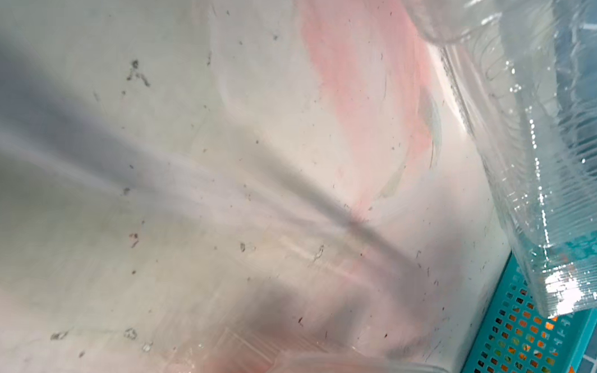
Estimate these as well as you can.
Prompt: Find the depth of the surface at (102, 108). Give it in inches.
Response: 4.8 inches

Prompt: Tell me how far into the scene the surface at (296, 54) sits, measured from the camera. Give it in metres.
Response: 0.156 metres

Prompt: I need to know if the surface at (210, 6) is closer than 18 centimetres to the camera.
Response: yes

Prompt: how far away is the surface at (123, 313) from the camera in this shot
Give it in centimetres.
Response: 14.3 centimetres

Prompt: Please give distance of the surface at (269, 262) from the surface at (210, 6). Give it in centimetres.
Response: 9.9 centimetres

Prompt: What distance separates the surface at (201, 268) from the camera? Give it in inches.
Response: 6.2 inches

